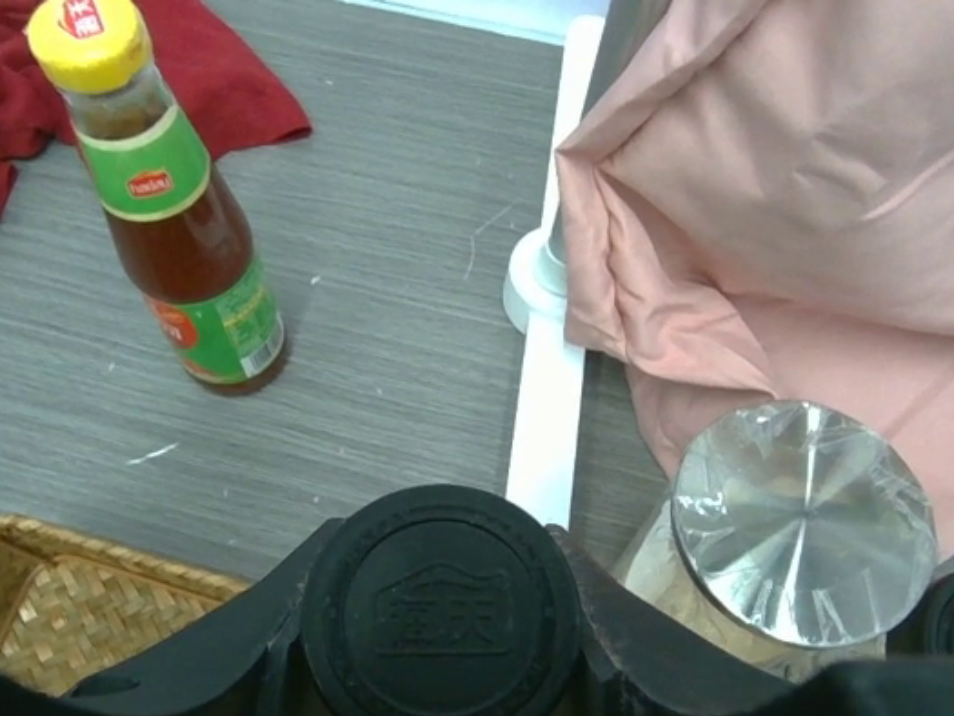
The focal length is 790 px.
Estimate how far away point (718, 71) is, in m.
0.234
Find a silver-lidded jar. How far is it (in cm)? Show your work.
Pixel: (784, 549)
Endpoints: (679, 468), (911, 608)
Size in pixels = sqrt((911 - 679)^2 + (608 - 468)^2) = 271 px
Physical size ≈ 6.6 cm
Distance = focal length * physical size / size in pixels = 790 * 6.6 / 271 = 19.2 cm
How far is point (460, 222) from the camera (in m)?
0.433
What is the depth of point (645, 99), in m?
0.250
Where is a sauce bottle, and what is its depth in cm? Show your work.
Pixel: (178, 226)
Endpoints: (106, 217), (212, 164)
Size in pixels = sqrt((212 - 106)^2 + (217 - 164)^2) = 119 px
Physical size ≈ 4.2 cm
Distance = focal length * physical size / size in pixels = 790 * 4.2 / 119 = 27.9 cm
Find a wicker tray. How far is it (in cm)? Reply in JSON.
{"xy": [49, 604], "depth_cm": 34.3}
